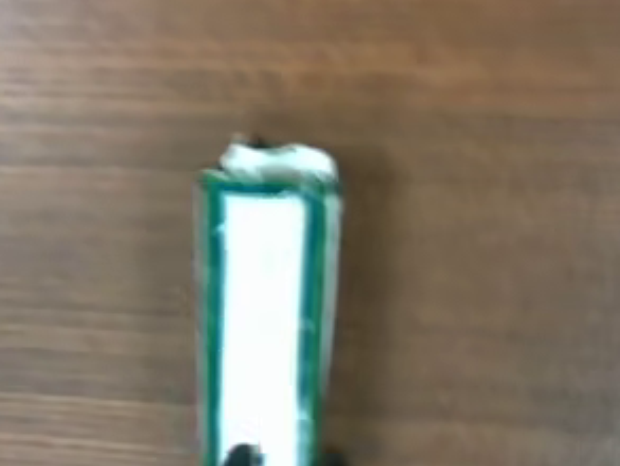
The 3D distance between the spot at <94, 49> and the spot at <540, 289> comes to five inches.
Along the camera's viewing axis, the spot at <491, 60> is six inches out.
The spot at <20, 22> appears at a camera distance of seven inches.
Measured from the camera, the spot at <94, 49> is seven inches away.
